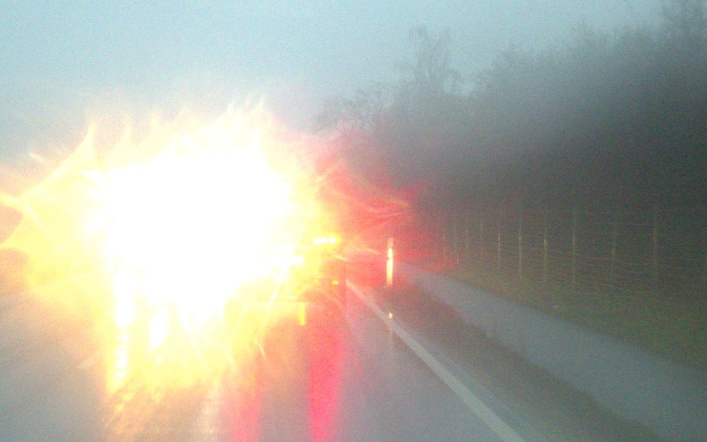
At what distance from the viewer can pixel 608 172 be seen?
4423cm

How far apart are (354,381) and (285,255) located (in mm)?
1964

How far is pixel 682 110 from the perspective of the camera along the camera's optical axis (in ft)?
134

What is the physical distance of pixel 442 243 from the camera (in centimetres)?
3981

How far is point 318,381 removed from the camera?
25.4 m

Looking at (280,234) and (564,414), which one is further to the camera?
(280,234)

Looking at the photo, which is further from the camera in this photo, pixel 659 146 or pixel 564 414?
pixel 659 146

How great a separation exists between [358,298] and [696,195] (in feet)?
47.2

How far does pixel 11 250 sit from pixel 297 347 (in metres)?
16.0

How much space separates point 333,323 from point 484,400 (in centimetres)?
1055

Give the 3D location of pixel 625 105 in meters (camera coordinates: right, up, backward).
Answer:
(6.75, 2.84, -46.31)

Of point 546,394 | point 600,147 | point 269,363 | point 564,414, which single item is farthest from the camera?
point 600,147

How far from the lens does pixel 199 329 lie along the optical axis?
25.3m

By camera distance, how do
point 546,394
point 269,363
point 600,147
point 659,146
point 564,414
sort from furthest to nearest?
point 600,147
point 659,146
point 269,363
point 546,394
point 564,414

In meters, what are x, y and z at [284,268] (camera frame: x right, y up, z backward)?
(-0.94, -0.64, -25.37)

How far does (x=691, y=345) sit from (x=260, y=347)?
19.0ft

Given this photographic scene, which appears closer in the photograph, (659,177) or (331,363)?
(331,363)

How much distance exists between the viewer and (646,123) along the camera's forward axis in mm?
40789

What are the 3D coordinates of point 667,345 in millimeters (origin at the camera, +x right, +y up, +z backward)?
(4096, -1619, -24295)

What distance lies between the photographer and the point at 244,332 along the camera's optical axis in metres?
25.3

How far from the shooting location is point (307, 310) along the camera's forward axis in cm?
2540

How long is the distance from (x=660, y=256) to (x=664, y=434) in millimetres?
27959

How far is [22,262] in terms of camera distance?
131 ft
